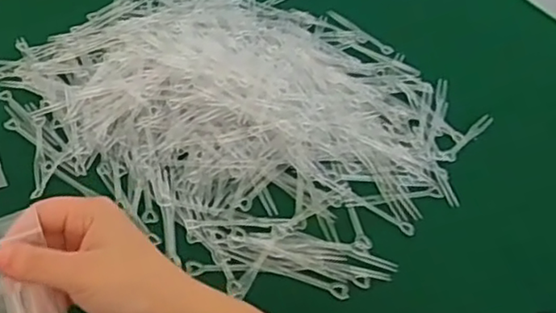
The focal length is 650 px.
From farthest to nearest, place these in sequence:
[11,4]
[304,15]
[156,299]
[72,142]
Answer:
[304,15] > [11,4] > [72,142] > [156,299]

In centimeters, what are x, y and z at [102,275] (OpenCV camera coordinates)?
(-9.6, 6.6, 34.9)

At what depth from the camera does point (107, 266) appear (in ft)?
1.147

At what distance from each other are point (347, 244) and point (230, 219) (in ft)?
0.286

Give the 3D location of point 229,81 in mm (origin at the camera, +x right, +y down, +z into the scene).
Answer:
(-43, -65, 566)

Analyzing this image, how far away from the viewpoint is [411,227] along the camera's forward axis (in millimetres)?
530

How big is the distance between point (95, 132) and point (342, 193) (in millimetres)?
204

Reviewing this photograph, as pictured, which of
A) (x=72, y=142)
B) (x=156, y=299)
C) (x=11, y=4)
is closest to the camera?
(x=156, y=299)

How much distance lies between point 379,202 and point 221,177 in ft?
0.410

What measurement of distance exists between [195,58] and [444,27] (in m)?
0.433

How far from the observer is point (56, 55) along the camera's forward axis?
589mm

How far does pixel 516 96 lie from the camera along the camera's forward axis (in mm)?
798

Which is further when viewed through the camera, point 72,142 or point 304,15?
point 304,15

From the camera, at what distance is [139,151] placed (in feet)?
1.721

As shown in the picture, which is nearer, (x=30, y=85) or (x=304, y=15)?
(x=30, y=85)

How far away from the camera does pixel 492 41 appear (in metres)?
0.833

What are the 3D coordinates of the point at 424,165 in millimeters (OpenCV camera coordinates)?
(116, 7, 580)

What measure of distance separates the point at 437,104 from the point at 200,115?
0.741 ft

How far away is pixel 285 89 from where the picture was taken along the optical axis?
580 millimetres

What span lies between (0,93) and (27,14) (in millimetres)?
121

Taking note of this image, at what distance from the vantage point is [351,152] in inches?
22.10

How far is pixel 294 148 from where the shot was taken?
0.542 metres
